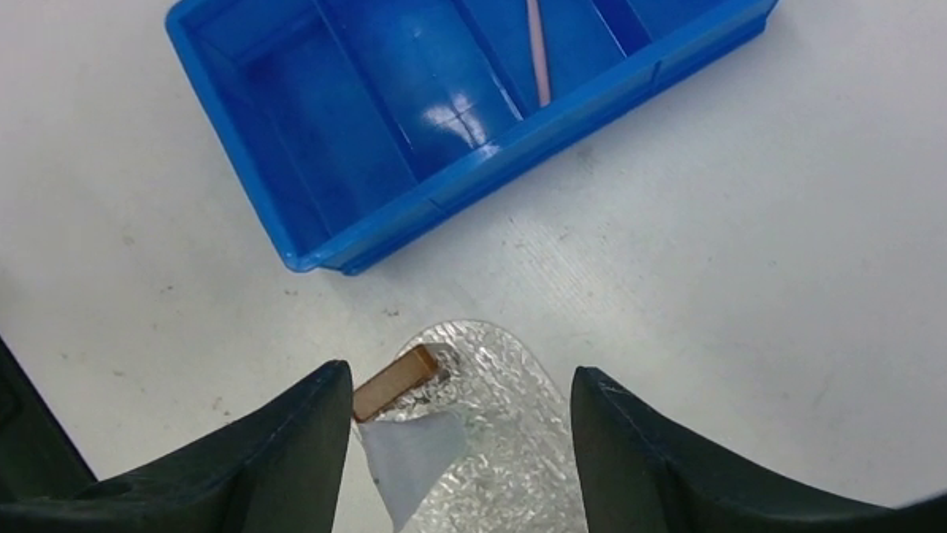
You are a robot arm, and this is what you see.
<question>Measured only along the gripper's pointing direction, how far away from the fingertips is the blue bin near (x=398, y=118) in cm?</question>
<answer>31.0</answer>
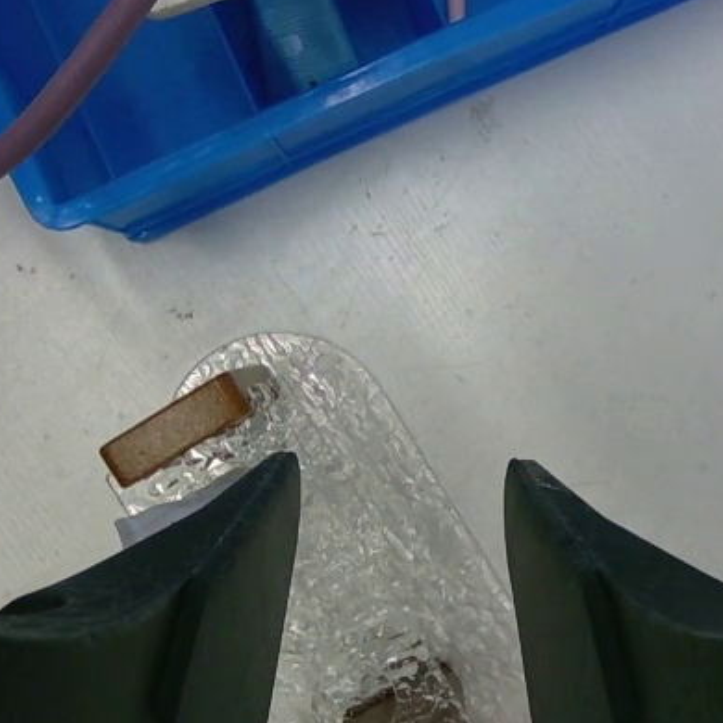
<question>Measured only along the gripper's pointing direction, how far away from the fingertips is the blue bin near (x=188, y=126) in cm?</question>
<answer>23.5</answer>
